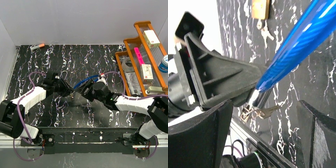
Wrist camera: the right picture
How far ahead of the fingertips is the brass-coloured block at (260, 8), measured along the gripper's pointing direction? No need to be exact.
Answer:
24 cm
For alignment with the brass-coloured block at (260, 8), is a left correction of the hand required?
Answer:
yep
